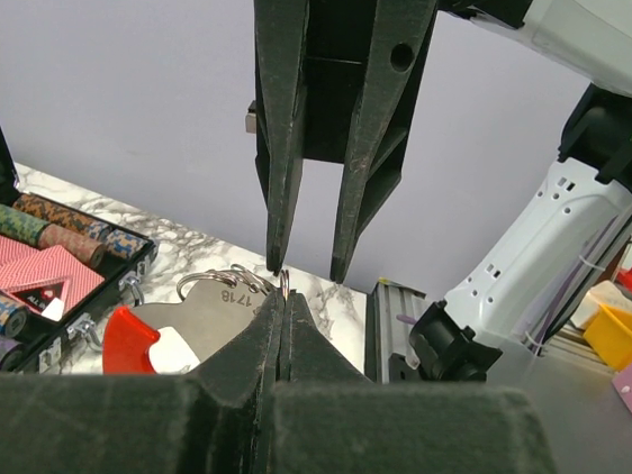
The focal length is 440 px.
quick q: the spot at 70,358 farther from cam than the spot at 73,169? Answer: no
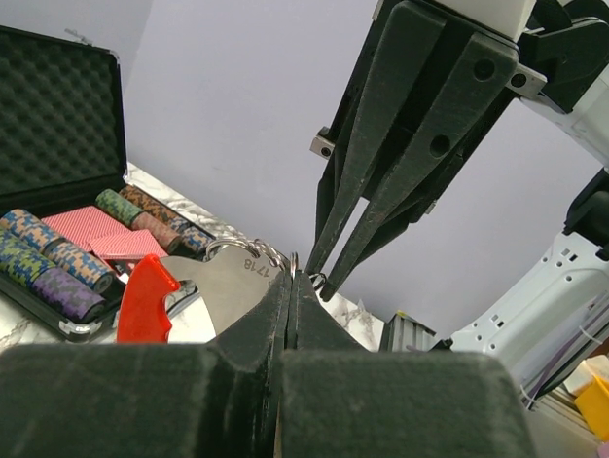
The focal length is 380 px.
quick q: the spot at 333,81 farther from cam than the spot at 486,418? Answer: yes
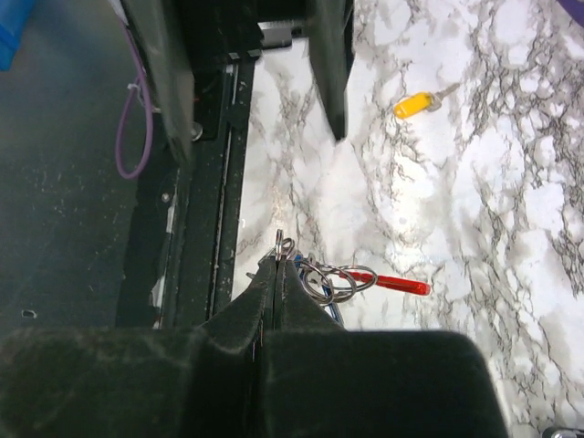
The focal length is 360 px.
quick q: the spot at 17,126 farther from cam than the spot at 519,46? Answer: yes
